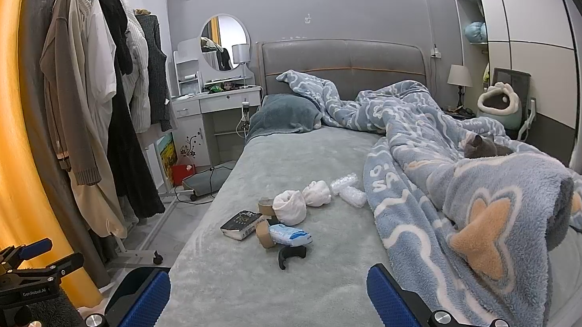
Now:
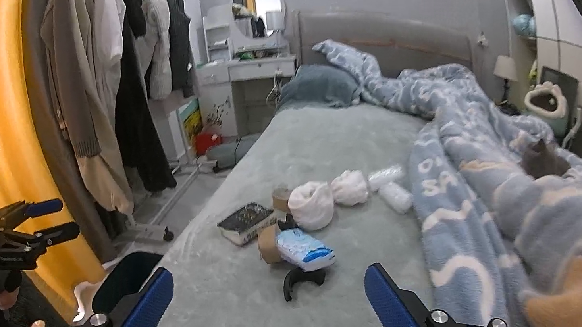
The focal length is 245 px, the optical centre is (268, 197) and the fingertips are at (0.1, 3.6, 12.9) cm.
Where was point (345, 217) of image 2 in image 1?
[315, 214]
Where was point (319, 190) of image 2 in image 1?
[294, 195]
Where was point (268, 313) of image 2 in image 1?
[270, 278]
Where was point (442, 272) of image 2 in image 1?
[390, 238]
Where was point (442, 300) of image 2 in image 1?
[393, 255]
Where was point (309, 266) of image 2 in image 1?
[294, 242]
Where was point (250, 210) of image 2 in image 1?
[243, 215]
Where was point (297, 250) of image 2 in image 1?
[285, 233]
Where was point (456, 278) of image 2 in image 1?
[400, 238]
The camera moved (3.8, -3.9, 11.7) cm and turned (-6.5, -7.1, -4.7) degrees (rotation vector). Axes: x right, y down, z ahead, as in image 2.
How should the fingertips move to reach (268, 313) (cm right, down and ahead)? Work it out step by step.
Match in image 1: (270, 278)
Lens distortion: too large to triangulate
Depth: about 23.0 cm
Right of the camera: about 0.0 cm
Down from the camera: about 11.9 cm
Offset = (right, down, depth) - fingertips = (0.0, 11.9, 23.0) - (0.1, 3.6, 12.9) = (-0.1, 8.3, 10.1) cm
Between the fingers? no
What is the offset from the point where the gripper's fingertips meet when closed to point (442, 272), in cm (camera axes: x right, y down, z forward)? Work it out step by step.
Match in image 1: (390, 238)
Lens distortion: too large to triangulate
Depth: about 20.9 cm
Right of the camera: about 19.1 cm
Down from the camera: about 8.3 cm
Offset = (right, down, depth) - fingertips = (19.1, 8.3, 20.9) - (0.1, 3.6, 12.9) = (19.0, 4.7, 8.0) cm
Between the fingers? no
